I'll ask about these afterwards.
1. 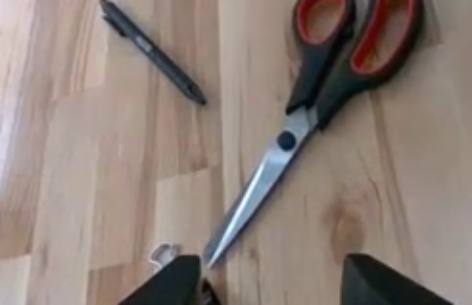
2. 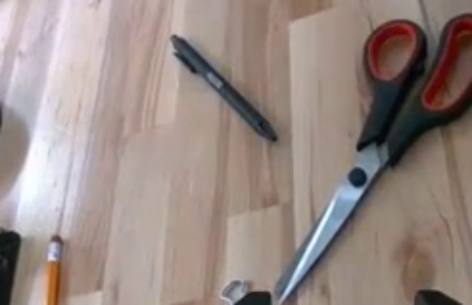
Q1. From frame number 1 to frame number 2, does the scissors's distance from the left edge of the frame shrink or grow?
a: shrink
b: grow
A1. b: grow

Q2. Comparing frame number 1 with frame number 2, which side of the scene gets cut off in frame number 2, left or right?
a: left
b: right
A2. b: right

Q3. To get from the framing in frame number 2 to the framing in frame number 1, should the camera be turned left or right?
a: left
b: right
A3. b: right

